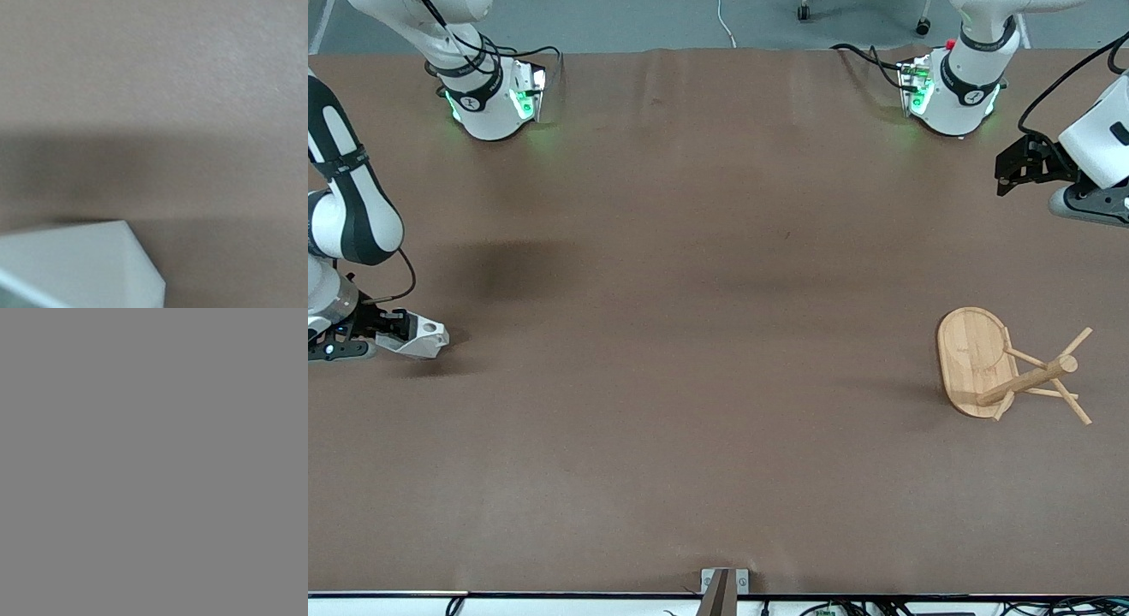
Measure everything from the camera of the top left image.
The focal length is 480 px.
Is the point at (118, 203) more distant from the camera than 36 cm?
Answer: No
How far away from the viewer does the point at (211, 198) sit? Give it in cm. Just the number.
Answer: 19.3
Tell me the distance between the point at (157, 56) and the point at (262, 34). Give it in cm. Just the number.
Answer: 4.2
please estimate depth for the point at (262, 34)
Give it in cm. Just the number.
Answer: 18.4
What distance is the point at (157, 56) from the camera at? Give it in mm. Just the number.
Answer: 189
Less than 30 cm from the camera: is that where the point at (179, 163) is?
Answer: Yes
